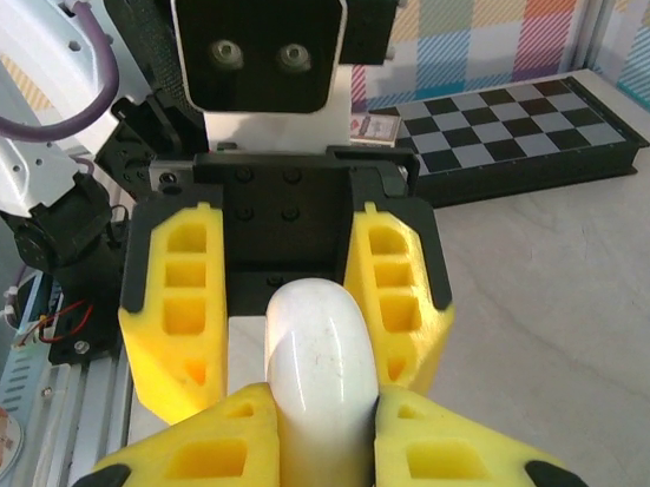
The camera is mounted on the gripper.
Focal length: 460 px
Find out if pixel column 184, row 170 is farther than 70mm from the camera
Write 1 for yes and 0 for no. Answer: 1
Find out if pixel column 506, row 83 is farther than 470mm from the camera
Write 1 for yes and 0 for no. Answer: 1
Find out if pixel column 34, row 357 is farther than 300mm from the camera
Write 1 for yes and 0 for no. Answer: 1
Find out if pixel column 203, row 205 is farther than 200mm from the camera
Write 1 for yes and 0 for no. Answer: 0
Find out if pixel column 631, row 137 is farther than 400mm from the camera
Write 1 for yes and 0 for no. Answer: 1
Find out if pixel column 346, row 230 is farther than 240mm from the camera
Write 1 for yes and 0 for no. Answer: 0
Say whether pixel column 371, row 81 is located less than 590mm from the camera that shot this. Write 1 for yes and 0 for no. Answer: 0
